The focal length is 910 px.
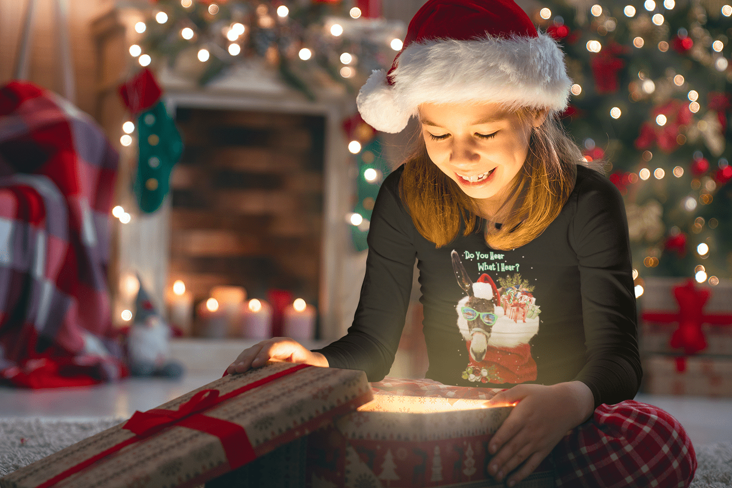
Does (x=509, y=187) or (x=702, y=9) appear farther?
(x=702, y=9)

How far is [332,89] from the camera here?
9.61 ft

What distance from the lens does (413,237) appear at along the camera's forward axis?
1.22 metres

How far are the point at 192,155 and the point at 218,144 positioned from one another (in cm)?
9

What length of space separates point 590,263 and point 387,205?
0.29 metres

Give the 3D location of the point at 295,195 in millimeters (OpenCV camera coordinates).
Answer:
(-237, -162, 3056)

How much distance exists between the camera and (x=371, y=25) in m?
2.89

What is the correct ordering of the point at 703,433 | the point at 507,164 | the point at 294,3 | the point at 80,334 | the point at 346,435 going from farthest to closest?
the point at 294,3 > the point at 80,334 > the point at 703,433 > the point at 507,164 > the point at 346,435

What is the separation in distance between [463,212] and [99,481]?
0.57 metres

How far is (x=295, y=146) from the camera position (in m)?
3.05

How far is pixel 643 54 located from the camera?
113 inches

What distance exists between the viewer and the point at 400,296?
1.22m

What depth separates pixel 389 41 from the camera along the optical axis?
2902 mm

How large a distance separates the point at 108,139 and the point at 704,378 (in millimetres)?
1888

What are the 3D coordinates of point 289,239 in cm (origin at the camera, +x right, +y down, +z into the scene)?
(-26, -1, 306)

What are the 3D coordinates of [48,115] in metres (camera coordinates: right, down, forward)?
(-0.91, -0.37, 2.59)

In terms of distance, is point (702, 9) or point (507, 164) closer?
point (507, 164)

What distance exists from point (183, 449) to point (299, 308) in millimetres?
2085

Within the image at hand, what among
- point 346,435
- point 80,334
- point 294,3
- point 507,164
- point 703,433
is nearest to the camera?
point 346,435

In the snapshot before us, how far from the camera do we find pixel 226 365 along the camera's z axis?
2.77 metres

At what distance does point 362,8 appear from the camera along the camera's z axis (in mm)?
3036

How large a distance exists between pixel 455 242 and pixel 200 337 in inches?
71.6

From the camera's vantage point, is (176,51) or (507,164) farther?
(176,51)
